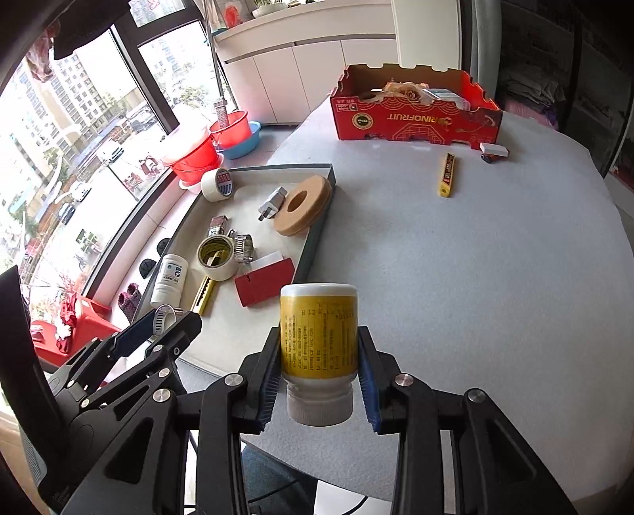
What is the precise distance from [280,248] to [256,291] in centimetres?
6.4

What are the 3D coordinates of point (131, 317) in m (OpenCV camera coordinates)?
(-0.896, 0.221, 0.897)

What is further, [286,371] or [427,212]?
[427,212]

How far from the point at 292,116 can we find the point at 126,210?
123.2 centimetres

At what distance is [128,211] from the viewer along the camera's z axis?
1174 millimetres

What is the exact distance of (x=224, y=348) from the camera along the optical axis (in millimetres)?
242

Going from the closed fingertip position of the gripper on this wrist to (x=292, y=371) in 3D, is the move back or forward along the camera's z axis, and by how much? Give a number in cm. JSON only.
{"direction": "back", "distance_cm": 3.4}

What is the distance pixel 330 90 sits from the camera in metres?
1.075

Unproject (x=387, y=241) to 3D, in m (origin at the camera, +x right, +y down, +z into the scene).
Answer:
(0.077, -0.033, 0.271)

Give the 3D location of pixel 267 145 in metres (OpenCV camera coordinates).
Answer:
(-0.344, -0.825, 1.427)

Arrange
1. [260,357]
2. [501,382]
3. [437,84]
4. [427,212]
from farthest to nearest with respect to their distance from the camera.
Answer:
[437,84]
[427,212]
[501,382]
[260,357]

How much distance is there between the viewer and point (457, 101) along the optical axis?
28.9 centimetres

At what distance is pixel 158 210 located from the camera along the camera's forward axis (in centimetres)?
127.1

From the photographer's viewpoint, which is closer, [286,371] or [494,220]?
[286,371]

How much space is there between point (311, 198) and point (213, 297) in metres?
0.163

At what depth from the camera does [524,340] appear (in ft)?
0.589

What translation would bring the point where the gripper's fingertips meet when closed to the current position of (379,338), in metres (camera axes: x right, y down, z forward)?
(0.055, 0.028, 0.092)

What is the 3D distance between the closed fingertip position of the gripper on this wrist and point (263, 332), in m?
0.132

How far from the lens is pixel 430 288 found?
0.768 feet

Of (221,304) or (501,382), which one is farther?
(221,304)

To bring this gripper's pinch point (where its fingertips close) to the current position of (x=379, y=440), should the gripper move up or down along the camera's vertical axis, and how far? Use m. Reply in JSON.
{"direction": "down", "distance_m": 0.113}

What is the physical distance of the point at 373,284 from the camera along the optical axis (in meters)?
0.250

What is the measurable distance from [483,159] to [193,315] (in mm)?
448

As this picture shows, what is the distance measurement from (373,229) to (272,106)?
151.8 centimetres

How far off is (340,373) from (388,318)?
14.8 cm

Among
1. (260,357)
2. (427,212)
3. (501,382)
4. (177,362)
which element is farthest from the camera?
(427,212)

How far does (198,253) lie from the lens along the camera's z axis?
0.257 metres
